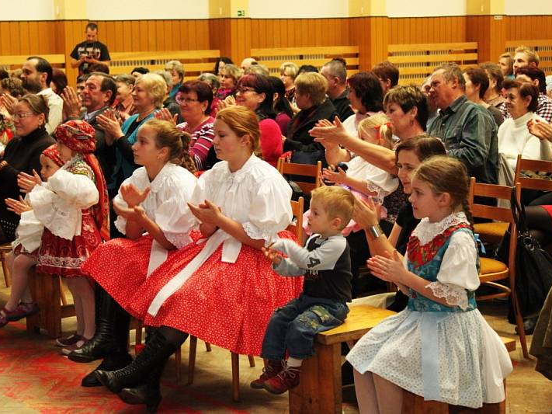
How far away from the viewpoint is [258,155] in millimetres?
4409

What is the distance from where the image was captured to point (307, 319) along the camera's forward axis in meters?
3.50

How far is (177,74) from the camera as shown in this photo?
1052 cm

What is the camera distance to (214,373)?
449 cm

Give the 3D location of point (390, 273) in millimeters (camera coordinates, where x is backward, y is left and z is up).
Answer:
(-3161, -403, -236)

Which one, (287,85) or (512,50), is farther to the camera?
(512,50)

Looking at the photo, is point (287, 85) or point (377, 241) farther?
point (287, 85)

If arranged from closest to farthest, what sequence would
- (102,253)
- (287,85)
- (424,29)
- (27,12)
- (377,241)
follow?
(377,241) → (102,253) → (287,85) → (27,12) → (424,29)

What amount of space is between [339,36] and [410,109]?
12.2m

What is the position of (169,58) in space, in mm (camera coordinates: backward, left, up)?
(-14873, 1772, 2471)

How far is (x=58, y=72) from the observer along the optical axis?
28.7ft

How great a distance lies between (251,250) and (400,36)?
13.4 m

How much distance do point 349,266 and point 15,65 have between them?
1136 cm

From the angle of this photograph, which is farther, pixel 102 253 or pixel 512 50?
pixel 512 50

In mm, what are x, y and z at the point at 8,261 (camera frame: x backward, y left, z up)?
(-5386, 1621, -329)

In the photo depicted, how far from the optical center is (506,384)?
415 centimetres

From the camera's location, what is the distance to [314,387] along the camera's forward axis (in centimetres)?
357

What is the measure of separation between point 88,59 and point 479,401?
10.8 metres

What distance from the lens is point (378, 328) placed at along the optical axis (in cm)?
330

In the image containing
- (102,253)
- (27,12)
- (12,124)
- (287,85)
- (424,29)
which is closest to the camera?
(102,253)

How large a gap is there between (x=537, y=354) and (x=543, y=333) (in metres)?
0.09

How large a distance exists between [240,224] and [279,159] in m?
1.42

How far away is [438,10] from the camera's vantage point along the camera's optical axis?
16986 mm
